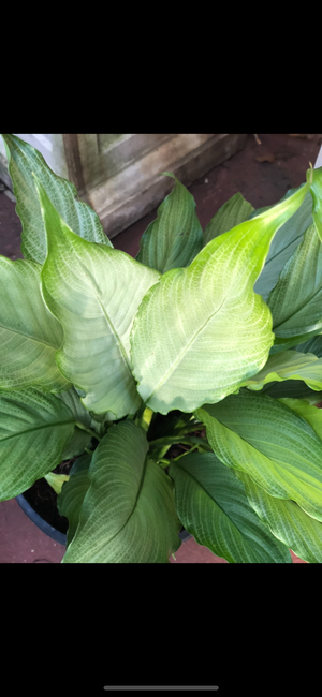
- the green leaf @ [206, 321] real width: 5 inches
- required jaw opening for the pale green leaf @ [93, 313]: 4 inches
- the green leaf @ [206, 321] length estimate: 10 inches
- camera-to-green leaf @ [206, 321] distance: 25 inches
